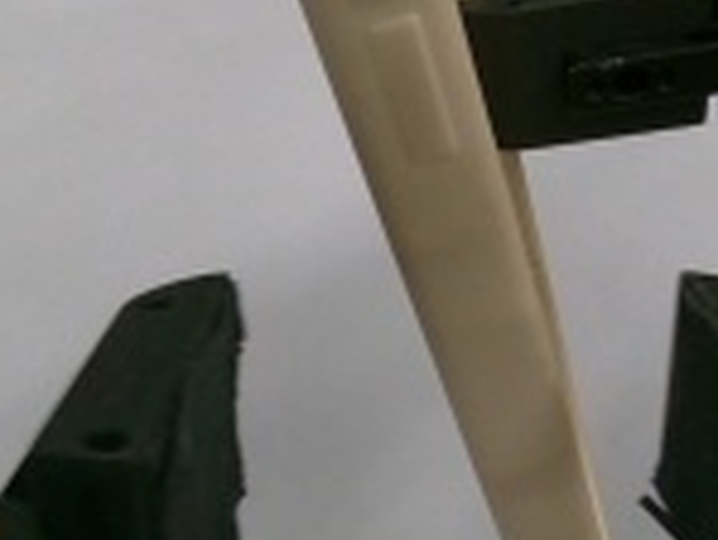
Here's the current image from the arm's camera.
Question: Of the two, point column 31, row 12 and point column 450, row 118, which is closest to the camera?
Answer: point column 450, row 118

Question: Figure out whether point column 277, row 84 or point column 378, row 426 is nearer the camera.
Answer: point column 378, row 426

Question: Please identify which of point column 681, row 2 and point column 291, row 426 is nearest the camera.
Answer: point column 681, row 2

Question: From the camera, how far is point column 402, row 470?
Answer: 26.6cm

